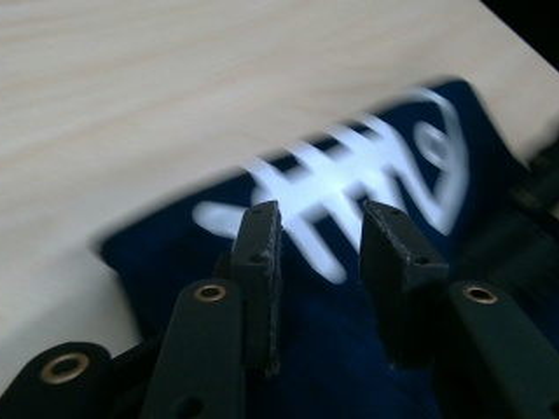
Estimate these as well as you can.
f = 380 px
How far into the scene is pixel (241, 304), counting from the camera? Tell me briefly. The camera sees pixel (241, 304) at a depth of 67 millimeters.
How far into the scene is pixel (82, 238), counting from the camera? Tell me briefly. The camera sees pixel (82, 238) at a depth of 142 millimeters.
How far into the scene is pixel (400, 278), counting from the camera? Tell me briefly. The camera sees pixel (400, 278) at a depth of 75 millimeters.
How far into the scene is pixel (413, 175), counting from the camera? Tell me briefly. The camera sees pixel (413, 175) at a depth of 166 millimeters.
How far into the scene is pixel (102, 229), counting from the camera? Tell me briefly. The camera sees pixel (102, 229) at a depth of 146 millimeters.
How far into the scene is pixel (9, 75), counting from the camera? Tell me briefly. The camera sees pixel (9, 75) at a depth of 164 millimeters.
